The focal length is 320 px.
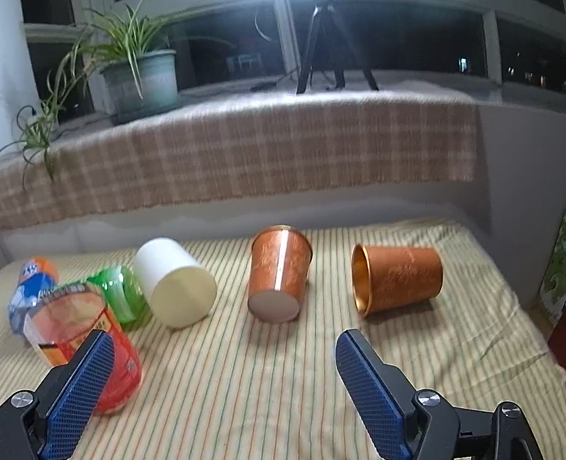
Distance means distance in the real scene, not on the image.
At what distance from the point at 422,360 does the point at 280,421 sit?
0.138 metres

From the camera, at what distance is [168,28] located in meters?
1.003

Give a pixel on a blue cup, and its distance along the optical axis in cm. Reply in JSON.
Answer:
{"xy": [32, 285], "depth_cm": 30.9}

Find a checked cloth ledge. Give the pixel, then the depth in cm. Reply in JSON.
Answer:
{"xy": [230, 160], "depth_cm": 44.8}

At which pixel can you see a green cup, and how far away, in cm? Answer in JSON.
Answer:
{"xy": [120, 298], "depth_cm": 30.2}

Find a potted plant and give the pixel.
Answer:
(136, 77)

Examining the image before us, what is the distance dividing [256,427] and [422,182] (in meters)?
0.417

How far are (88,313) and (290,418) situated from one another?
0.182m

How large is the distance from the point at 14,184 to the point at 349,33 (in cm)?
65.4

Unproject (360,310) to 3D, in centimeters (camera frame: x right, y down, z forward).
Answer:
(8.4, 8.4, 32.9)

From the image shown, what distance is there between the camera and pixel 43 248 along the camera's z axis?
518 mm

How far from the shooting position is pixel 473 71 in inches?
42.21

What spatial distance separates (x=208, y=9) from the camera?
3.098 feet

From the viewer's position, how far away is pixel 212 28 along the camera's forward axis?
3.331ft

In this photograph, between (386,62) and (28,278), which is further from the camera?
(386,62)

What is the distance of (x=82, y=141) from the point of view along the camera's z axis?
0.431 meters

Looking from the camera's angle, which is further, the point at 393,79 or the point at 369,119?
the point at 393,79

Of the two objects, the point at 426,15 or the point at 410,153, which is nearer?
the point at 410,153

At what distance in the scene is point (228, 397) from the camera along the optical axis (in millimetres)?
244

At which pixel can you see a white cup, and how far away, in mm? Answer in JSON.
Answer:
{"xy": [179, 288], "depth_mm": 307}

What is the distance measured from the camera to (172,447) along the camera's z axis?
0.198m

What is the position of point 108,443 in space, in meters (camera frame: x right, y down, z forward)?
(-0.138, 0.179, 0.194)
